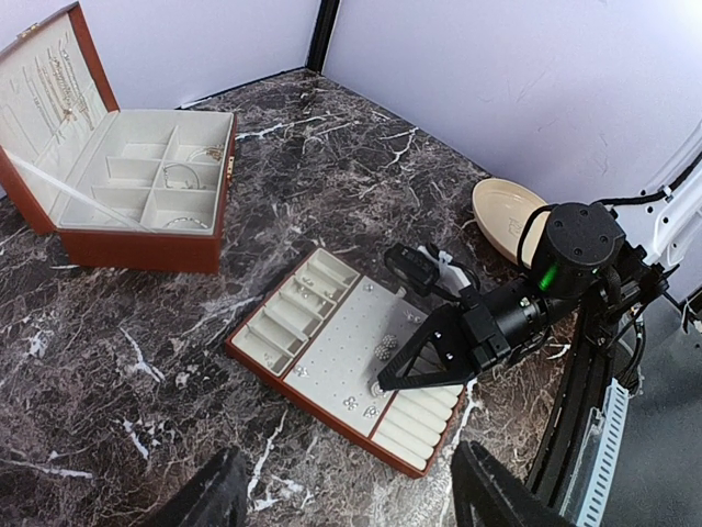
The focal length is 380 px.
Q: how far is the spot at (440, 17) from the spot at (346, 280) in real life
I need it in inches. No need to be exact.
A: 22
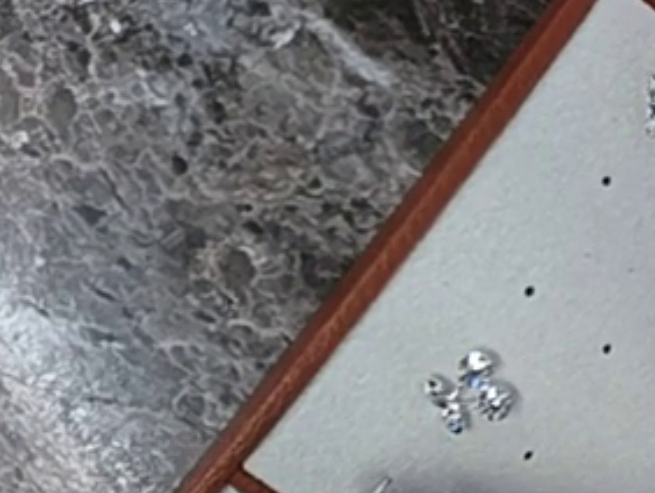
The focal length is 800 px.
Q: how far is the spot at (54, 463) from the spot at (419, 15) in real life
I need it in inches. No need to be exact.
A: 4
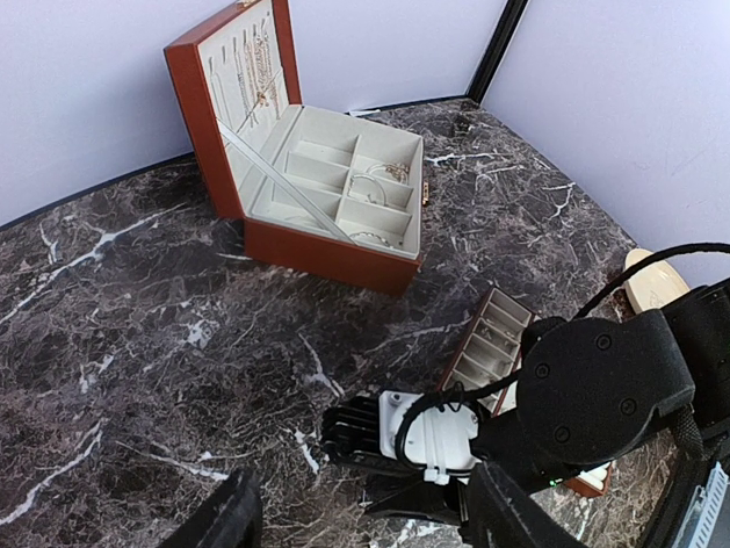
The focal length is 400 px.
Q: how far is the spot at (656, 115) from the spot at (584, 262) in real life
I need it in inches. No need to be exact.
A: 14
